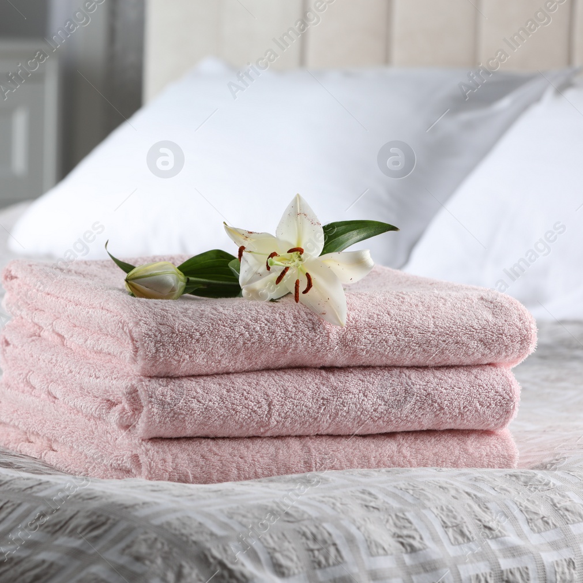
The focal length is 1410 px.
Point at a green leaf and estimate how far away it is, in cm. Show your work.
Pixel: (352, 232)
Edge pixels: (324, 239), (392, 224)
Apparent size = sqrt((392 - 324)^2 + (239 - 224)^2) = 70 px
Real size ≈ 5.2 cm
Distance from the camera = focal length * real size / apparent size = 1410 * 5.2 / 70 = 104.7 cm
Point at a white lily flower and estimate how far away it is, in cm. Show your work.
Pixel: (298, 263)
Edge pixels: (224, 228), (357, 279)
Apparent size = sqrt((357 - 224)^2 + (279 - 228)^2) = 142 px
Real size ≈ 10.0 cm
Distance from the camera = focal length * real size / apparent size = 1410 * 10.0 / 142 = 99.3 cm
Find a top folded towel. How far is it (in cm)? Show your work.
Pixel: (272, 327)
Edge pixels: (7, 308), (534, 334)
Apparent size = sqrt((534 - 7)^2 + (334 - 308)^2) = 528 px
Real size ≈ 36.8 cm
Distance from the camera = focal length * real size / apparent size = 1410 * 36.8 / 528 = 98.3 cm
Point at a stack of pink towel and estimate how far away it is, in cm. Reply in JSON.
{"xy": [254, 376], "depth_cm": 95.7}
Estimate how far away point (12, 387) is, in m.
1.08
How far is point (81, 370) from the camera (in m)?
0.98
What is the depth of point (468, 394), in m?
1.02
